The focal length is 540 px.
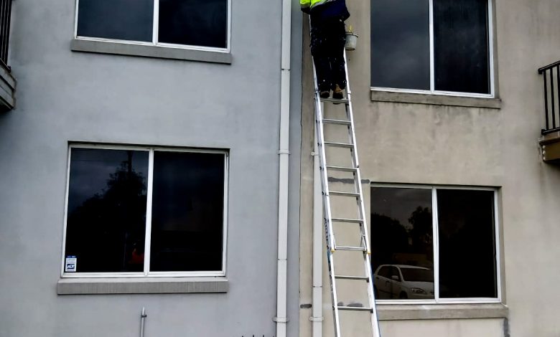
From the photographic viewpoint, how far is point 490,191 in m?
7.74

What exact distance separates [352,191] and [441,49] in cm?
267

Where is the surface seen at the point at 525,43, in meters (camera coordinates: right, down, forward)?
(3.61, -1.84, 7.96)

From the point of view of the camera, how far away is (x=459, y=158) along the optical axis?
755 cm

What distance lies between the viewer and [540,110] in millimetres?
7887

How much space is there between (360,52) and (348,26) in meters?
0.41

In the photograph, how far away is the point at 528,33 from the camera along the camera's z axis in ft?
26.2

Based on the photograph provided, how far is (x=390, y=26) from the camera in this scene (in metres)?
7.88

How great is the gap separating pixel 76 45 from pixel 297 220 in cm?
346

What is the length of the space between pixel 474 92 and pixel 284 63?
9.81 feet

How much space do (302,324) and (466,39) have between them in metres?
4.79

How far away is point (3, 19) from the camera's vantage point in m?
6.29

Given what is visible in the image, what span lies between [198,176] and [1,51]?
2.69 metres

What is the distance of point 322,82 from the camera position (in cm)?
670

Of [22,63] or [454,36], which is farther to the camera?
[454,36]

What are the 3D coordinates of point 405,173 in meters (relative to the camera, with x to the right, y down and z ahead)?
(1.71, 0.07, 7.38)

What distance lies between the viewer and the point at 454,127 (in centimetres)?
759

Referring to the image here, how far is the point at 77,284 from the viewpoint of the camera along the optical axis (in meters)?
6.24

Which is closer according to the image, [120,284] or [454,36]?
[120,284]

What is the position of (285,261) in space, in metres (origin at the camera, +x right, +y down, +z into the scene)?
(0.07, 1.15, 6.70)
